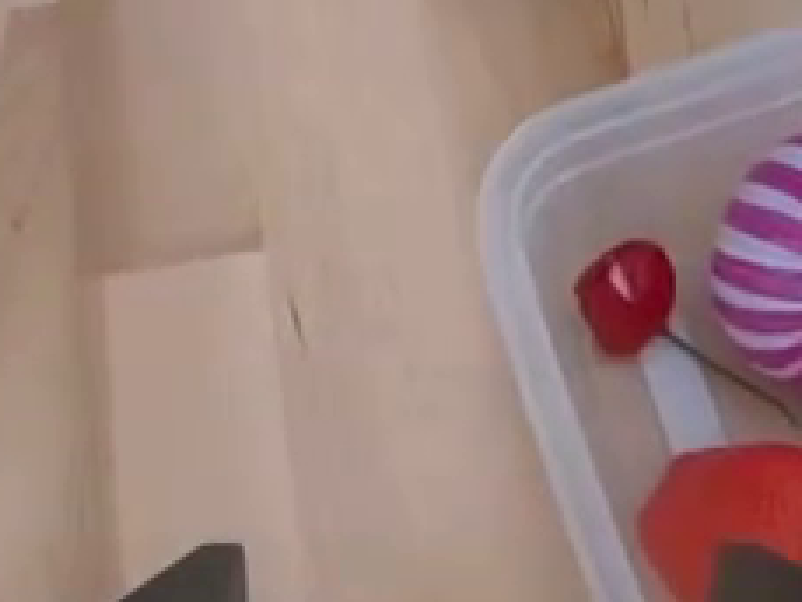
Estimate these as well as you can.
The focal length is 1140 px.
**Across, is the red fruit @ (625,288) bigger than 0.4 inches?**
Yes

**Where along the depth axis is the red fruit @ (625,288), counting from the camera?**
Approx. 9 inches

